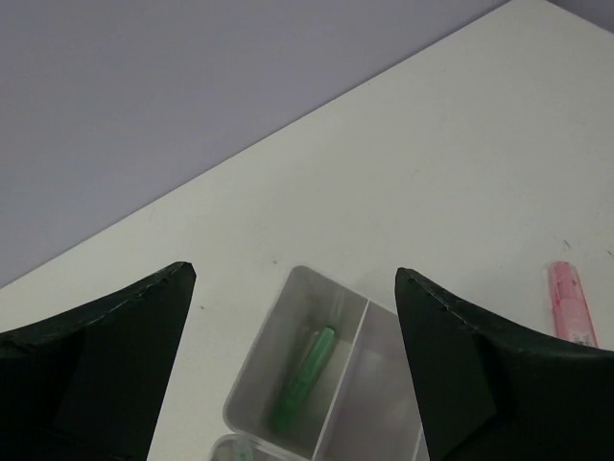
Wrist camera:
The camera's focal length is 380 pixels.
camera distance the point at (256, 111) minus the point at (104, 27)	14.4 cm
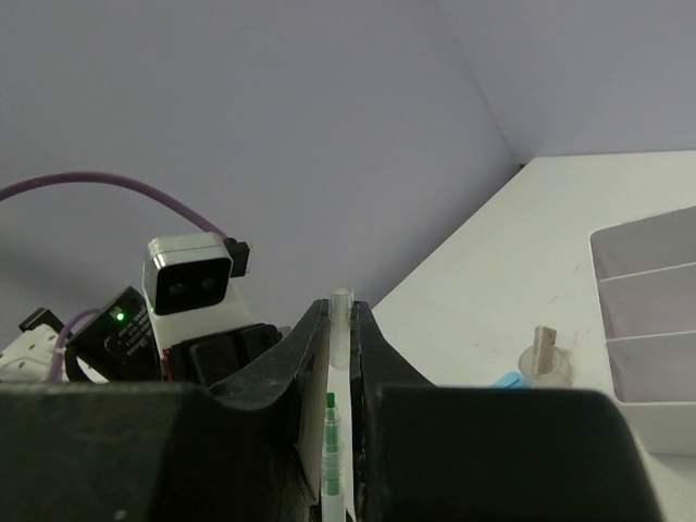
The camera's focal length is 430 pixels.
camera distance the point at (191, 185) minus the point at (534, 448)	65.8 cm
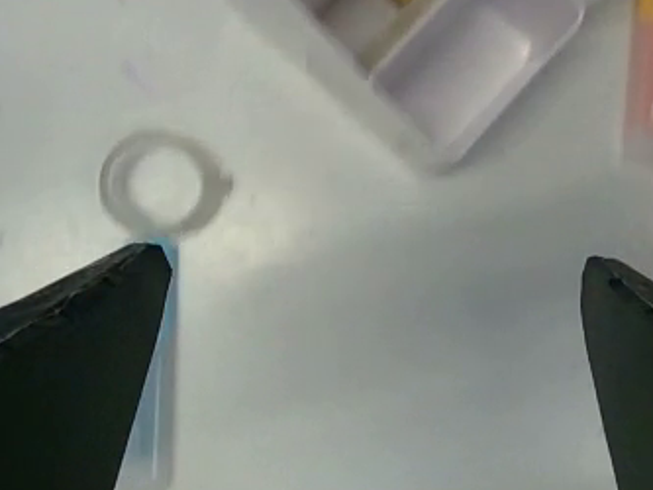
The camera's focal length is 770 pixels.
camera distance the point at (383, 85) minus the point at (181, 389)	-5.4 cm
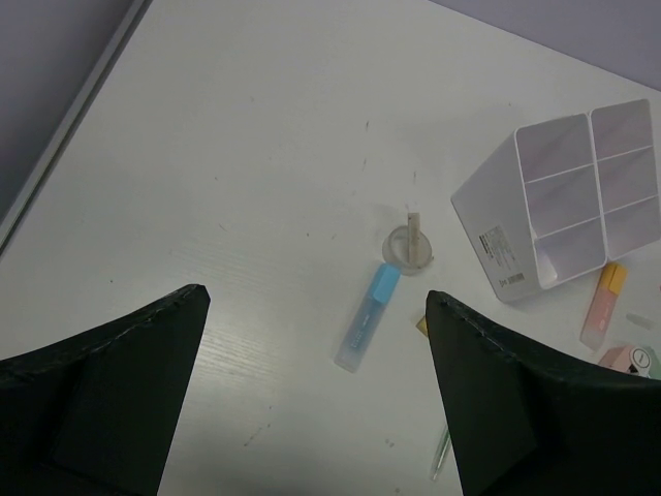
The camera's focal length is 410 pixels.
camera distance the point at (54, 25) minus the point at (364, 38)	-13.0 cm
